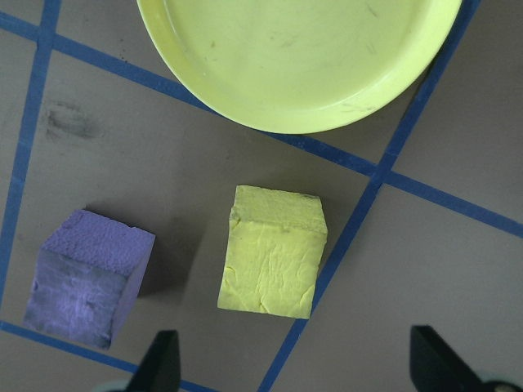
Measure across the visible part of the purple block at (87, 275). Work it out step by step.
True size ~ 8.3 cm
Edge pixels: (67, 338), (106, 217)
Size in pixels = sqrt((106 - 67)**2 + (338 - 217)**2) = 127 px
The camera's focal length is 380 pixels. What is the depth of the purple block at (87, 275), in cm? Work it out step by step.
Depth = focal length * true size / size in pixels = 380 * 8.3 / 127 = 24.8 cm
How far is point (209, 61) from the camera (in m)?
0.24
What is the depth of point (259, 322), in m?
0.31
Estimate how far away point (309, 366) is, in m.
0.32
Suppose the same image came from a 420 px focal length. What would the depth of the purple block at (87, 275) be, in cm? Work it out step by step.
Depth = focal length * true size / size in pixels = 420 * 8.3 / 127 = 27.4 cm
